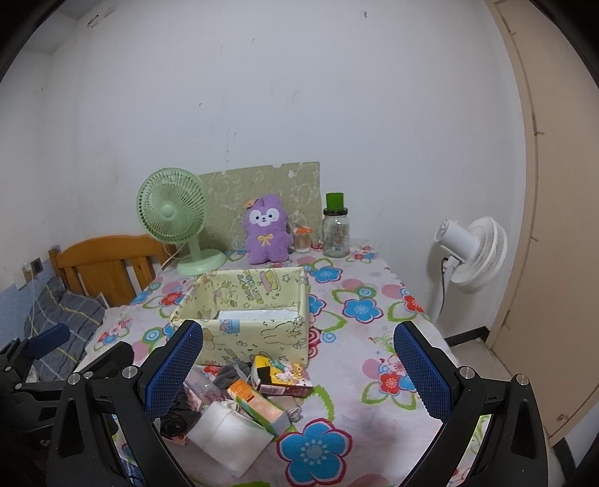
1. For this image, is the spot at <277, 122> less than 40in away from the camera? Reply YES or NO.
YES
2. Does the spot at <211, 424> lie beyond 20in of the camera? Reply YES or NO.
NO
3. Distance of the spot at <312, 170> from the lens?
Estimated at 28.2in.
